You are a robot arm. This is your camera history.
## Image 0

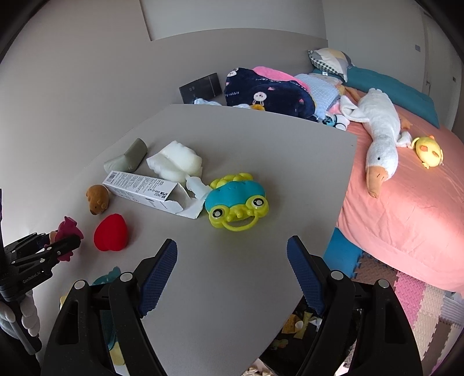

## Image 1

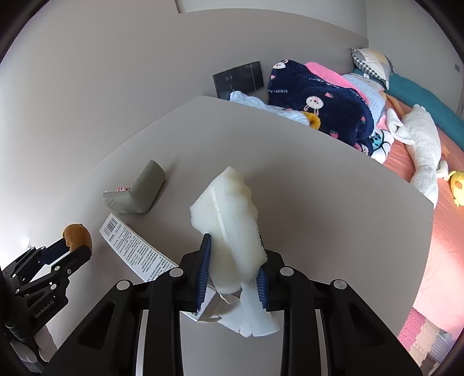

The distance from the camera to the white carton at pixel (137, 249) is 129 mm.
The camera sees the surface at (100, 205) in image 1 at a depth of 209 mm.
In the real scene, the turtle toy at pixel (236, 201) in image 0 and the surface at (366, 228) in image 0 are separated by 765 mm, point to point.
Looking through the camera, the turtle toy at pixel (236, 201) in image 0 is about 147 mm away.
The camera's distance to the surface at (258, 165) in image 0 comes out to 212 mm.
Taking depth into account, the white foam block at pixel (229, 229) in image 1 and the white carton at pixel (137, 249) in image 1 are 85 mm apart.
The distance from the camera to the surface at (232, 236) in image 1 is 105 mm.
